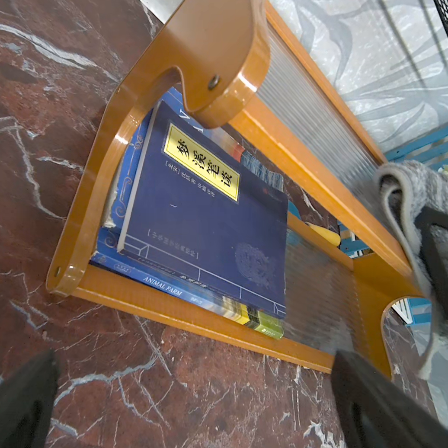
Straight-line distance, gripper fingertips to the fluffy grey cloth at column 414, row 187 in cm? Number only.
23.3
